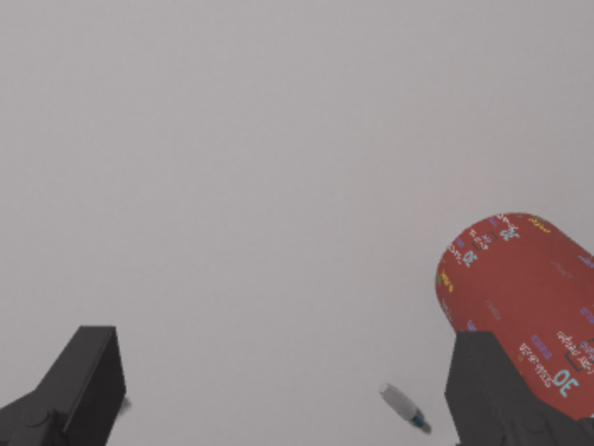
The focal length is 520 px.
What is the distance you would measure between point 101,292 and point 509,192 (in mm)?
198

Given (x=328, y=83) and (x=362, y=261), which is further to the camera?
(x=362, y=261)

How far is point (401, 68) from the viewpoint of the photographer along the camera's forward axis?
21.5cm

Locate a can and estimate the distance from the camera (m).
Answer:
(591, 342), 0.154 m

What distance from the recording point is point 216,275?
250 millimetres

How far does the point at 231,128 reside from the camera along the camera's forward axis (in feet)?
0.729

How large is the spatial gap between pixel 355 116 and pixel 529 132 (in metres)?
0.077

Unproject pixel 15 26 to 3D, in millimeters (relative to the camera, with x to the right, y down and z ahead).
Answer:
(-111, -78, 203)

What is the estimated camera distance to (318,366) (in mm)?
273

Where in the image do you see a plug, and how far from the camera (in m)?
(401, 404), 0.273 m

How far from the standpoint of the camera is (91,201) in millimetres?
232

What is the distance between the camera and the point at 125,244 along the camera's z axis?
0.792ft

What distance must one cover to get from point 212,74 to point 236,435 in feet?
0.636

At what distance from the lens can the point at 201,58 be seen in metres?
0.210

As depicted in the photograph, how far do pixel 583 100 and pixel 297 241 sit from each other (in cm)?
14.0

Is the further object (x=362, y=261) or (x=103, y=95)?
(x=362, y=261)

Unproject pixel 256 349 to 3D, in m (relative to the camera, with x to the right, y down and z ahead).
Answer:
(-0.021, 0.065, 0.267)

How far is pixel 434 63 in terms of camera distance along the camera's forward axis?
8.47 inches
